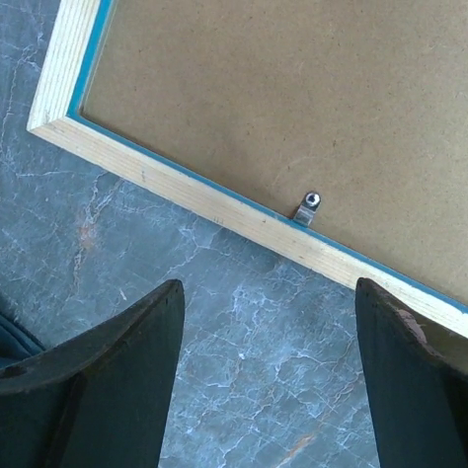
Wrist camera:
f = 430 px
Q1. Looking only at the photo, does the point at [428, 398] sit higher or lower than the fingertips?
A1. Lower.

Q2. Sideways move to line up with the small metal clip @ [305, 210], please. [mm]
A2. 17 millimeters to the right.

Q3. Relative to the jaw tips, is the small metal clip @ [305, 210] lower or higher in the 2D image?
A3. Higher.

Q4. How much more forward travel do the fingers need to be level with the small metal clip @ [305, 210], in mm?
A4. 53 millimeters.

